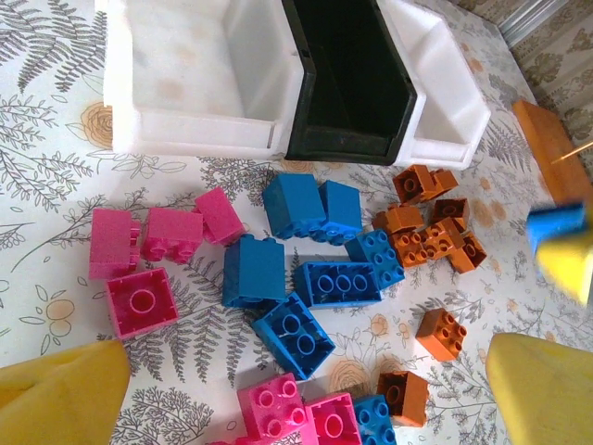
(1) Judging by the photo, is the pink square plastic brick near (141,298) more to the left or more to the right than the magenta brick near (272,408)?
(1) left
(2) right
Solution: (1) left
(2) Would the fingertips overshoot the level of the magenta brick near (272,408) were the gripper moved 60 mm forward along its axis?
(1) Yes
(2) No
Solution: (2) No
(3) In the image, is the pink square plastic brick near (141,298) up or down from the magenta brick near (272,408)?
(1) down
(2) up
Solution: (2) up
(4) Assess: does a 200 mm forward motion of the gripper leave the fingertips short of the pink square plastic brick near (141,298)?
(1) No
(2) Yes
Solution: (1) No
